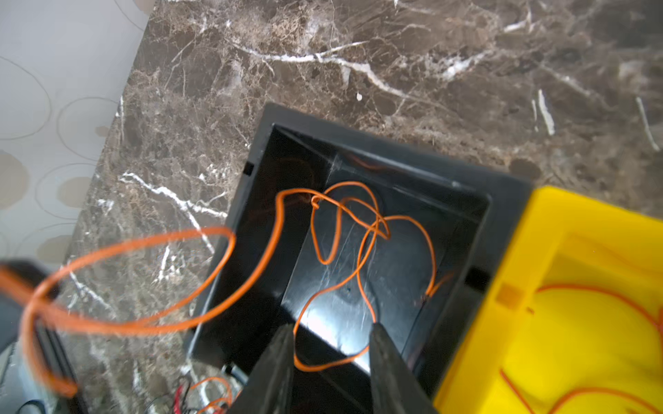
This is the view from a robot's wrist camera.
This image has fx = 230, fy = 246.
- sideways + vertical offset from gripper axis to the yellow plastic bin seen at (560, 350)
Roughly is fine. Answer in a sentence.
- Shift it 12 centimetres to the right and 3 centimetres down.
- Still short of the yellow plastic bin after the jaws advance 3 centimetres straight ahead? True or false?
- false
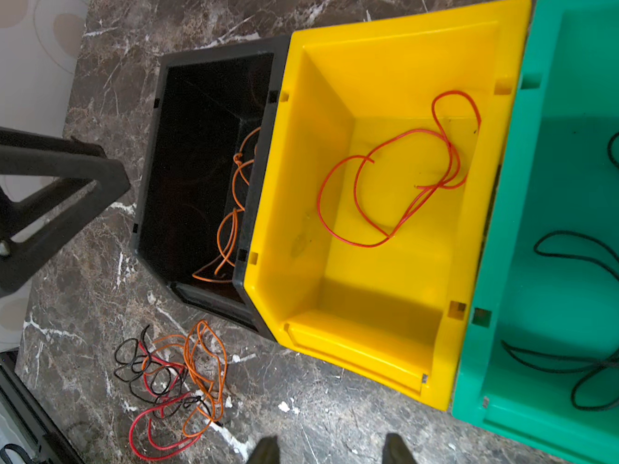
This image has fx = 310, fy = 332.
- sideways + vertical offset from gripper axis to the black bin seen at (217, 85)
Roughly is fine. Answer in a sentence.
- Shift it 8 centimetres to the left and 10 centimetres up.
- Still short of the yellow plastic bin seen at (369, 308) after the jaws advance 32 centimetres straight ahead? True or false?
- false
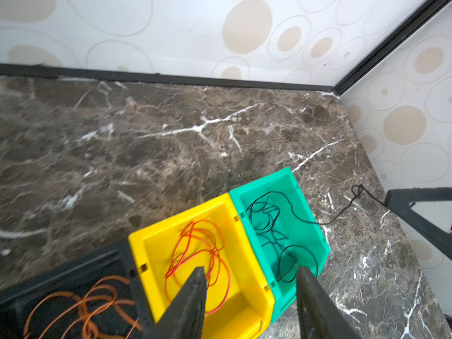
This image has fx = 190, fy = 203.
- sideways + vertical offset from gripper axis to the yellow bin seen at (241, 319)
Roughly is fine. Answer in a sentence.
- Shift it 1 centimetre to the left and 21 centimetres down.
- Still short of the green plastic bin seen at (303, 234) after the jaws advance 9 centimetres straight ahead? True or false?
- true
